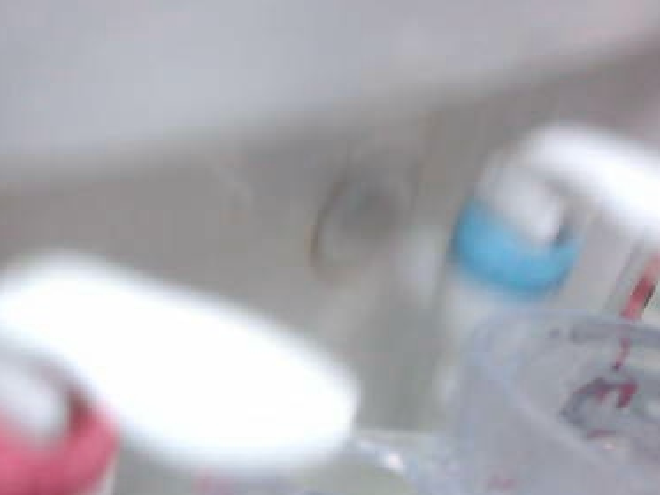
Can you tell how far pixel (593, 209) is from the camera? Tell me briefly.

The picture puts pixel (593, 209) at a depth of 14.7 centimeters.

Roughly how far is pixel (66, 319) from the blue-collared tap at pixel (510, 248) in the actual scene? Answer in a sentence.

The blue-collared tap at pixel (510, 248) lies at a distance from pixel (66, 319) of about 9.4 centimeters.

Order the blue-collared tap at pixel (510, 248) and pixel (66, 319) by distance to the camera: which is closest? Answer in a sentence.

Of the two, the blue-collared tap at pixel (510, 248) and pixel (66, 319), the one nearest the camera is pixel (66, 319).

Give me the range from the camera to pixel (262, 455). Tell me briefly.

The picture puts pixel (262, 455) at a depth of 7.5 centimeters.

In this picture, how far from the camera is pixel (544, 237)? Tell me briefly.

Pixel (544, 237) lies at roughly 15.6 centimeters from the camera.

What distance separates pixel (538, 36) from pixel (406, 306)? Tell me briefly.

The distance separating pixel (538, 36) and pixel (406, 306) is roughly 11.7 centimeters.

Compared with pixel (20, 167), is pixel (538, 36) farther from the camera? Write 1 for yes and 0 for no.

1

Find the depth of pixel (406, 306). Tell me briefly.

In camera coordinates, pixel (406, 306) has a depth of 23.7 centimeters.

